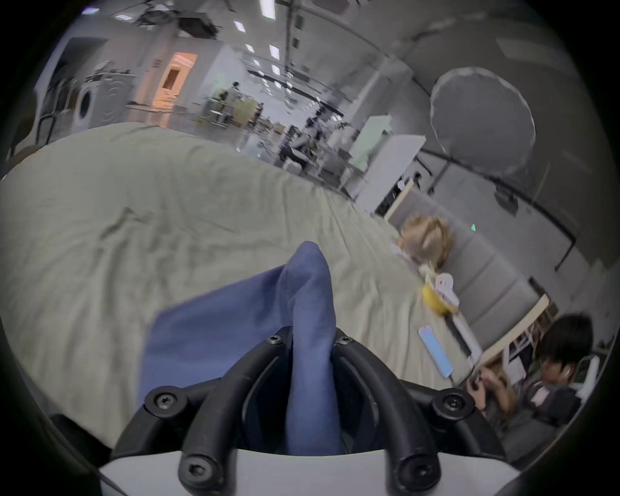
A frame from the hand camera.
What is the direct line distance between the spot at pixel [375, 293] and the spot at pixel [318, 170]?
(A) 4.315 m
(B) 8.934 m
(A) 4.315 m

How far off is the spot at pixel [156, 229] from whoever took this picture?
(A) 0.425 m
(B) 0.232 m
(B) 0.232 m

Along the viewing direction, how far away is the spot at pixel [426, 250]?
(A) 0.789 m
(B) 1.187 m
(A) 0.789 m

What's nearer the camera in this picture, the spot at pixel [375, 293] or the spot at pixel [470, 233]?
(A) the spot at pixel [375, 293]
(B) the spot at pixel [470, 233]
(A) the spot at pixel [375, 293]

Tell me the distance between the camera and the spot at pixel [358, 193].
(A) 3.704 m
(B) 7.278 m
(A) 3.704 m

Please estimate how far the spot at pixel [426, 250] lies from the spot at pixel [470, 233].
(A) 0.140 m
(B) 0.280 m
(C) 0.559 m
(B) 0.280 m

